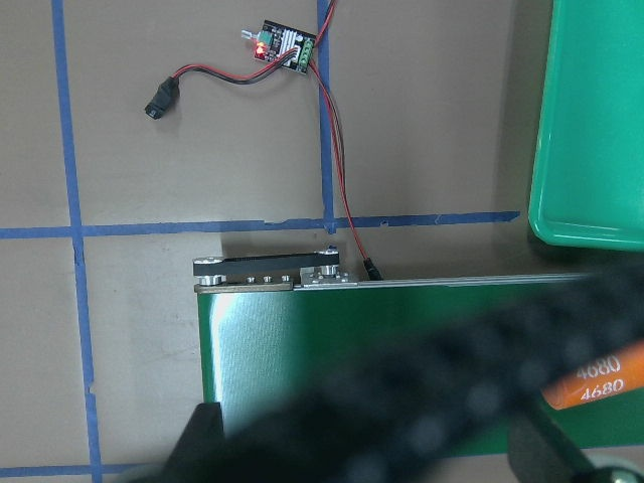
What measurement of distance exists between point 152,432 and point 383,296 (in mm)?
276

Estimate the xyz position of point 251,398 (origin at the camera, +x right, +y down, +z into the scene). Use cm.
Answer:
(-6.1, 12.9, 38.7)

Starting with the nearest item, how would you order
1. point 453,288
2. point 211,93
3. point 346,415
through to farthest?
point 346,415 → point 453,288 → point 211,93

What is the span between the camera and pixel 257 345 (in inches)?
15.10

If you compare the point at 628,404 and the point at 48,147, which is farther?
the point at 48,147

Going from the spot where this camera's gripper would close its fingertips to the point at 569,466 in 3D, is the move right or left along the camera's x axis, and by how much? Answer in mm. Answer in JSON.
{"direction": "right", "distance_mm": 45}

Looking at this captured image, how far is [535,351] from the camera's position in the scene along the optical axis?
209 millimetres

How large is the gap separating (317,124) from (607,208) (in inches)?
11.59

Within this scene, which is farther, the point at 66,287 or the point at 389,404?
the point at 66,287

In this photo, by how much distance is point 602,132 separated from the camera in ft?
1.47

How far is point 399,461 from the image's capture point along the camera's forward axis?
0.545ft

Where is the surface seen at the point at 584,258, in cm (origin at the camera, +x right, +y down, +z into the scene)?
(25.7, 1.5, 46.2)

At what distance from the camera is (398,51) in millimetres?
435

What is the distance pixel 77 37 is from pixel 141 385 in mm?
333

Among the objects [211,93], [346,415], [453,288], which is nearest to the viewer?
[346,415]

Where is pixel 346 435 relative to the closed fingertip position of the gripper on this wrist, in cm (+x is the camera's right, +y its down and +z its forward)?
(-0.4, 1.2, 1.0)

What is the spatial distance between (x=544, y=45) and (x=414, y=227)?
21.1cm

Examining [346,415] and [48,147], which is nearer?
[346,415]

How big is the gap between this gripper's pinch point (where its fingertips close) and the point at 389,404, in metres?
0.03

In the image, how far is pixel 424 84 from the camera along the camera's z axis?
43.9 cm

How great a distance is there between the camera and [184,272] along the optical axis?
1.475 ft

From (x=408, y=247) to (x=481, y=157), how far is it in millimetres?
111

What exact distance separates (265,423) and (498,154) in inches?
14.41

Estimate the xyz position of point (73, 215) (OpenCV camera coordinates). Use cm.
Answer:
(-23.7, -2.6, 44.0)

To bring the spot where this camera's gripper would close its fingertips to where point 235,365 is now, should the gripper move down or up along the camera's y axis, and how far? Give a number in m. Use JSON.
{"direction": "down", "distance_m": 0.043}

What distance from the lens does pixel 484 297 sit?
38.7cm

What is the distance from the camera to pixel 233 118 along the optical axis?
1.430 ft
